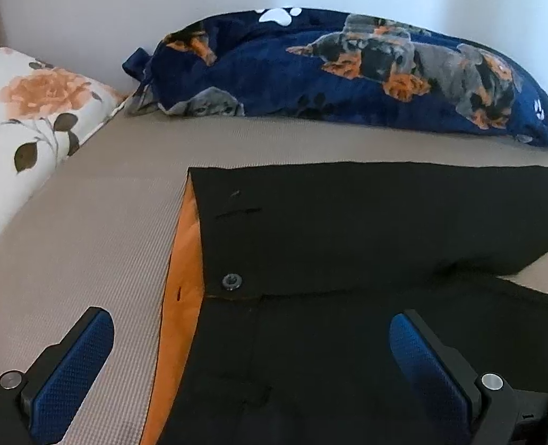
In the real scene, the surface at (x=319, y=244) and the surface at (x=127, y=266) are separated by 7.2 inches, point to point.
Between the surface at (x=292, y=176) and the surface at (x=319, y=244), the one lying at greater depth is the surface at (x=292, y=176).
The camera sees the surface at (x=185, y=382) at a depth of 8.0 inches.
From the viewpoint of this photo, the surface at (x=127, y=266) is 11.4 inches away.
The distance separating the surface at (x=142, y=129) and the surface at (x=322, y=22) is roughly 15.0 inches.
